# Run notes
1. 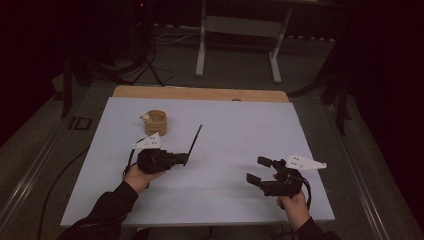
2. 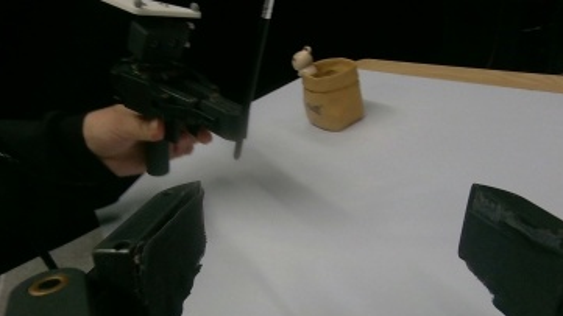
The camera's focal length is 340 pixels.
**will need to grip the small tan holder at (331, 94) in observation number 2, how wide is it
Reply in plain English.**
That'd be about 2.8 inches.

